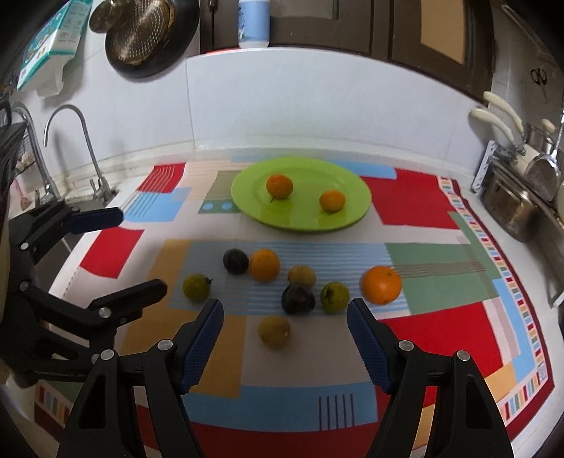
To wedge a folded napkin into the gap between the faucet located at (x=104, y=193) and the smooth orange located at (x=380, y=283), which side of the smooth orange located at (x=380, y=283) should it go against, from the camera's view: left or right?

Left

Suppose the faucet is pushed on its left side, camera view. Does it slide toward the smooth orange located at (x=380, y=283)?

Yes

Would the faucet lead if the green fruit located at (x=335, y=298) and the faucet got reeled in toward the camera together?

No

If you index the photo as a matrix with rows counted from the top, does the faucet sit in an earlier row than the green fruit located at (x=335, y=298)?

Yes

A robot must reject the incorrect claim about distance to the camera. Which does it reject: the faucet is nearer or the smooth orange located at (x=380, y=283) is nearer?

The faucet is nearer

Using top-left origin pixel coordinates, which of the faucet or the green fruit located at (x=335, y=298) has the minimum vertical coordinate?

The faucet

